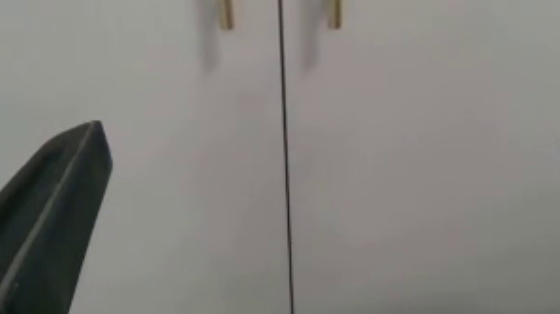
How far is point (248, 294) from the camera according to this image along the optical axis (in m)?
0.624

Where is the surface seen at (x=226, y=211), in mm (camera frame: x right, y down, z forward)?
(-49, 50, 563)

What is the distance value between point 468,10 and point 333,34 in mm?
102

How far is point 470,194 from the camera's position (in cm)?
55.0

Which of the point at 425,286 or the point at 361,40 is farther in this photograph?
the point at 425,286

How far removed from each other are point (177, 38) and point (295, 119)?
0.114 metres

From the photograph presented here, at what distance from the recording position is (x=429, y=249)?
23.09 inches

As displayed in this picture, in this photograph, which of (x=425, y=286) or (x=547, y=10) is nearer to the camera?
(x=547, y=10)

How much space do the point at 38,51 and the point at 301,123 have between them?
0.213 metres

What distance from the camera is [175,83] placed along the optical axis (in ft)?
1.613

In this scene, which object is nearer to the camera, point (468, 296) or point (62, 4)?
point (62, 4)

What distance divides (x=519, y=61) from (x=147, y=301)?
0.423 meters

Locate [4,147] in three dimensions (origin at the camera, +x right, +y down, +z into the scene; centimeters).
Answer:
(-23.5, -0.8, 53.0)

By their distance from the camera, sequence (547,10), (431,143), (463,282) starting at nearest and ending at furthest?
(547,10), (431,143), (463,282)

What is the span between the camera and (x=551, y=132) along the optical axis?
513 mm

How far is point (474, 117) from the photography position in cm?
50.5

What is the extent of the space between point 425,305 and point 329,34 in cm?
31.7

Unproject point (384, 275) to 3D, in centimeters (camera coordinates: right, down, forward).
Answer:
(10.3, 11.8, 60.6)

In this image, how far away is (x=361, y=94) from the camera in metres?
0.494

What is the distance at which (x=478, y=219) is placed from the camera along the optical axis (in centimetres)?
56.5

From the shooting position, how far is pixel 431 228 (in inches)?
22.49

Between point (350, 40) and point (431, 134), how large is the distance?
0.364 ft

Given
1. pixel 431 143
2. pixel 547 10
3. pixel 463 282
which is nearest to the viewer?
pixel 547 10
